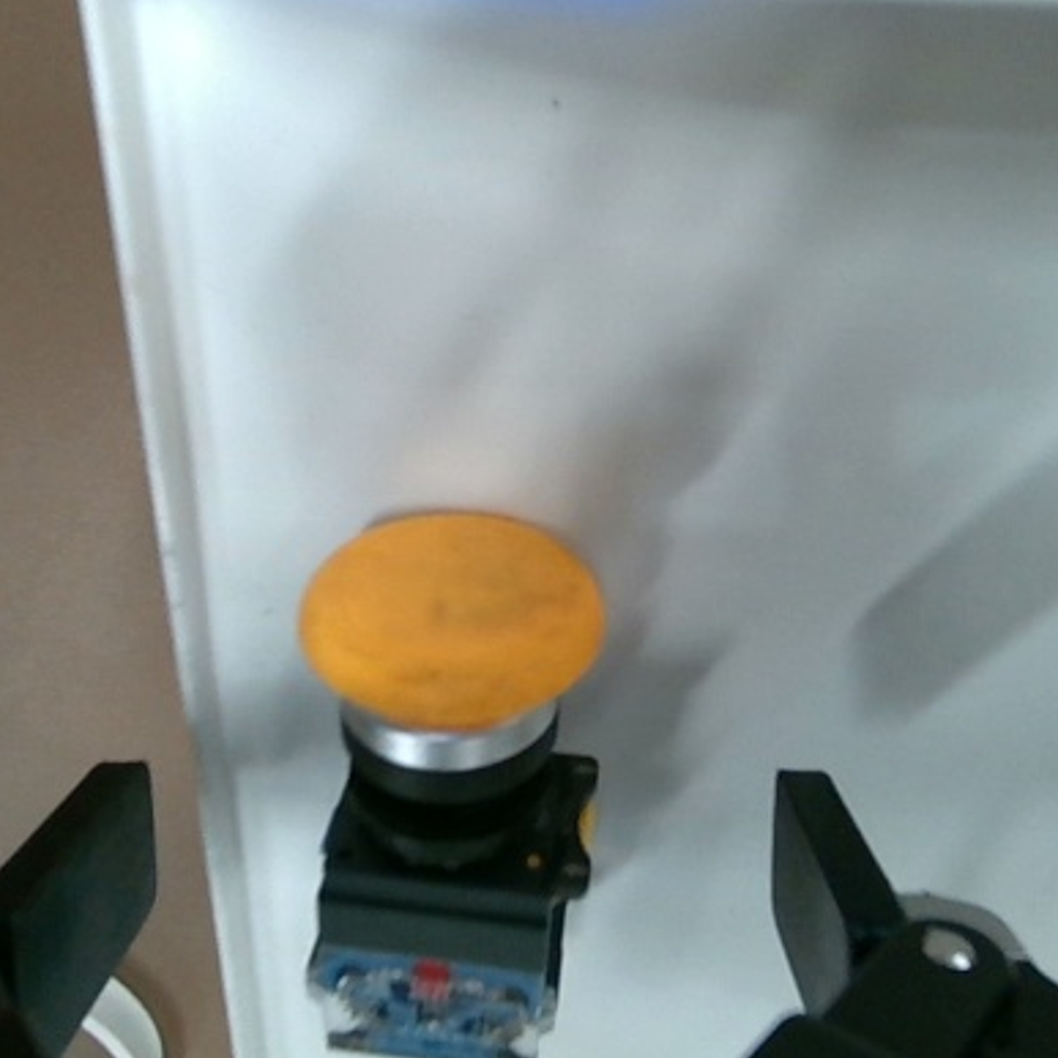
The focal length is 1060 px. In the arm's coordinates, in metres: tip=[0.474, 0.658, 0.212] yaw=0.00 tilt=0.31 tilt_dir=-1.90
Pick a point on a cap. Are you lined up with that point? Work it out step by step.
Cap: at (455, 616)
Spot straight below the gripper: (473, 796)
Gap right in the image ≈ -0.003 m
Gap up in the image ≈ 0.030 m
Image right, in the arm's axes = (cos(yaw), sin(yaw)) = (cos(0.00), sin(0.00)) = (1.000, 0.000)
Image up, in the arm's axes = (-sin(yaw), cos(yaw)) = (0.000, 1.000)
Move = gap right × image right + gap up × image up = -0.003 × (1.000, 0.000) + 0.030 × (0.000, 1.000) = (-0.003, 0.030) m
Target = tip + move = (0.474, 0.658) + (-0.003, 0.030) = (0.471, 0.688) m
Length of the move = √((-0.003)² + 0.030²) = 0.030 m
Lined up (within 0.02 m)? 0.030 ≥ 0.02, so no
